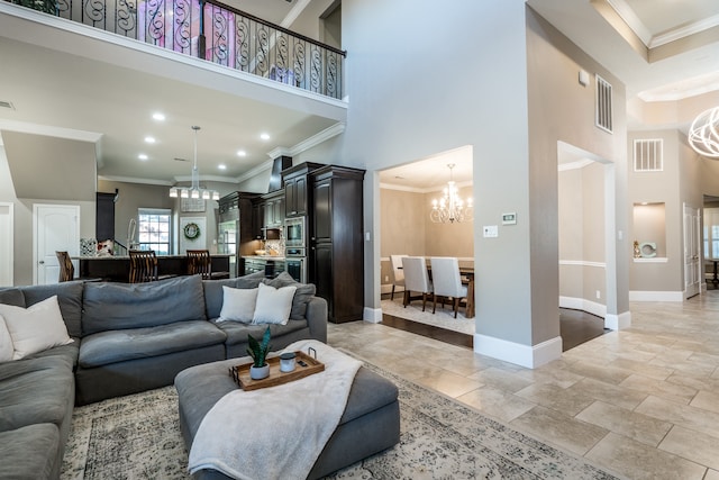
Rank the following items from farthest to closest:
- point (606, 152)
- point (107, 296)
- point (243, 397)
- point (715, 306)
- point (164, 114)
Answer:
point (715, 306) > point (164, 114) > point (606, 152) > point (107, 296) > point (243, 397)

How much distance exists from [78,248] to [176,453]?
250 inches

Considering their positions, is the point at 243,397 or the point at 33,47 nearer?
the point at 243,397

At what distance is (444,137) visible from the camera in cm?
424

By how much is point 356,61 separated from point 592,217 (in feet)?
16.0

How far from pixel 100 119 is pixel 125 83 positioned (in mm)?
1639

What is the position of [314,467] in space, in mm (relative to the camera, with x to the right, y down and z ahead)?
(-223, 1112, 1646)

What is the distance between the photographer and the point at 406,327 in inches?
192

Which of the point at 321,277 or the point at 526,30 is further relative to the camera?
the point at 321,277

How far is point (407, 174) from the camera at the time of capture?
7191 millimetres

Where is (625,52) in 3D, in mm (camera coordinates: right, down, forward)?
(3240, -2288, 4094)

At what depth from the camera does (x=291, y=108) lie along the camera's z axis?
5207mm

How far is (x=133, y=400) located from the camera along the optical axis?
258cm

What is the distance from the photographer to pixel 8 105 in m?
4.79

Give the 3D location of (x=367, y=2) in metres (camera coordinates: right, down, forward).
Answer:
(0.14, -4.01, 5.68)

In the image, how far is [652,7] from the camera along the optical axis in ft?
12.2

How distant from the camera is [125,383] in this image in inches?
103

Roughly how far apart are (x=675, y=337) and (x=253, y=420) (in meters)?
5.25

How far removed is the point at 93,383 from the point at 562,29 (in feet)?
18.3

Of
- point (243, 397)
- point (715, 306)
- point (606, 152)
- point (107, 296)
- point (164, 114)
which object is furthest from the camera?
point (715, 306)

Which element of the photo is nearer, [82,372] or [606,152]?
[82,372]

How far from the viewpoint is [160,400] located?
257cm

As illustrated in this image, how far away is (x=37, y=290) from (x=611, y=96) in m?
6.87
